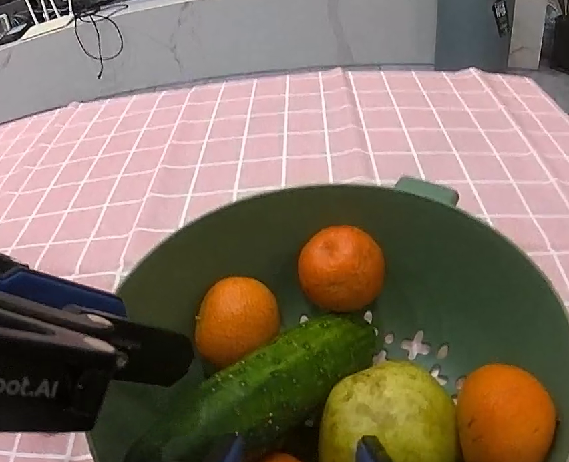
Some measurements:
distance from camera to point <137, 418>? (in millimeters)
193 mm
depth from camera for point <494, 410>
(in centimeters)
14.7 cm
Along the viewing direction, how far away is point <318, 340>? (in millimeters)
215 mm
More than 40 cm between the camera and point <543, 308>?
no
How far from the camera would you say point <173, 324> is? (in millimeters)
237 mm
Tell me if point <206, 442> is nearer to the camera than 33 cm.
yes
